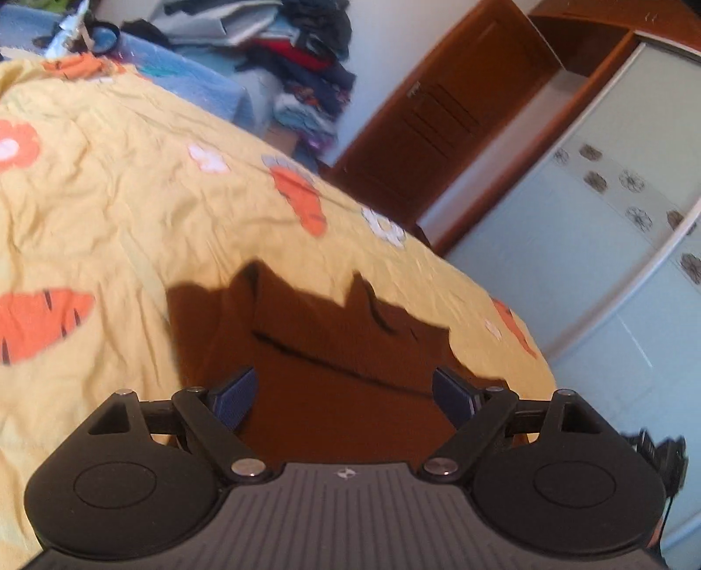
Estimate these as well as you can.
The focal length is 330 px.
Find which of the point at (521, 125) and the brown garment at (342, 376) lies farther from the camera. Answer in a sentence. The farther one is the point at (521, 125).
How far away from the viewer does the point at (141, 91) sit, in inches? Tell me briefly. Looks like 14.2 in.
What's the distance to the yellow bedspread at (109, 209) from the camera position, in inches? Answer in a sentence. I'd estimate 8.2 in.
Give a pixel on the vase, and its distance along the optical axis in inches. This image doesn't seem to have a vase in it.
